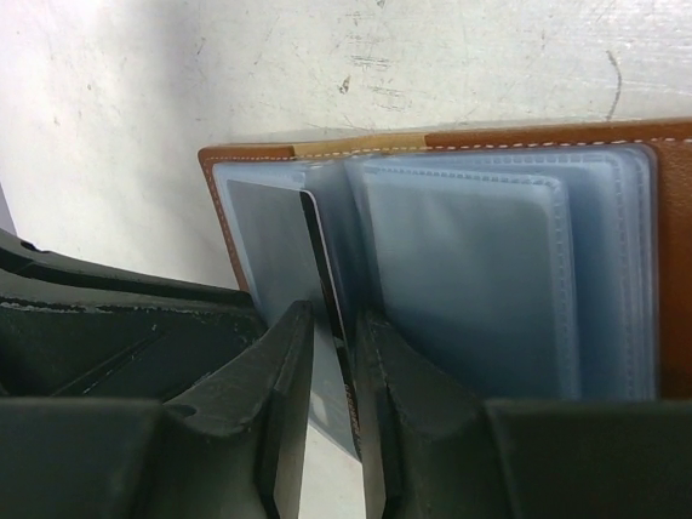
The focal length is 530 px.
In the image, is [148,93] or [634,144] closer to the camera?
[634,144]

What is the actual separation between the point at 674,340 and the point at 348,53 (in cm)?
9.4

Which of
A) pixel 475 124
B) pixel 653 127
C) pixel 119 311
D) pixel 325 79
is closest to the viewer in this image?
pixel 653 127

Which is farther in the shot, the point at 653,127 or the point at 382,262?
the point at 382,262

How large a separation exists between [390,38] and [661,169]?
2.50 inches

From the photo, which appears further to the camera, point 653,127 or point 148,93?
point 148,93

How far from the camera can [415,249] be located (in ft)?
0.391

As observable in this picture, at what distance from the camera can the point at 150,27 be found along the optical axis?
0.638 feet

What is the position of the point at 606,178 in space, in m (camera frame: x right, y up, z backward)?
(0.041, 0.013, -0.083)

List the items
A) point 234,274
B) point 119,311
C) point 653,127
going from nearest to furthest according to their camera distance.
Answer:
point 653,127
point 119,311
point 234,274

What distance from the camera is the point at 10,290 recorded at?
0.145 metres

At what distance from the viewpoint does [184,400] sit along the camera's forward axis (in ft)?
0.260

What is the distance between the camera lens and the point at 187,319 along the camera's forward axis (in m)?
0.170

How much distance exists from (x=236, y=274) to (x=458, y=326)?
0.110m

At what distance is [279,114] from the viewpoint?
0.514 feet

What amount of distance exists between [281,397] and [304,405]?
1.66 inches

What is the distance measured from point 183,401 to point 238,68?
4.62 inches

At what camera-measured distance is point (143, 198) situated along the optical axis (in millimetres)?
254

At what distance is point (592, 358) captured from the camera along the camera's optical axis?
9.6cm

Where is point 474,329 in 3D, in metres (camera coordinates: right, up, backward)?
(0.028, -0.015, -0.113)

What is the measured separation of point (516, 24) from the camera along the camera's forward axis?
0.318 ft

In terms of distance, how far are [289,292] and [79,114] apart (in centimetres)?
19.3

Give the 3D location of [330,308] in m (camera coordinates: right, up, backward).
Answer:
(-0.004, -0.014, -0.146)
